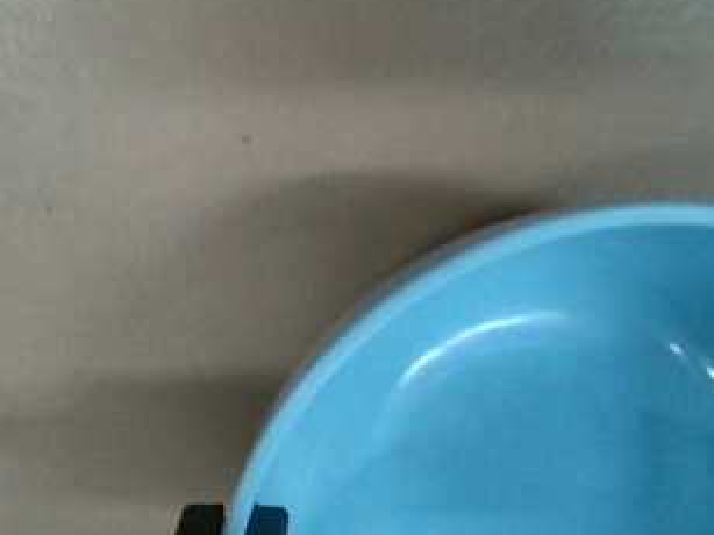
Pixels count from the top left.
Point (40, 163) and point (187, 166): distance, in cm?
Estimated: 3 cm.
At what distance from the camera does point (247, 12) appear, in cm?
It's 17 cm away.
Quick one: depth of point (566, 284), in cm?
The depth is 18 cm.
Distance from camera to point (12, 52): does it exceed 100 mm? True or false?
True
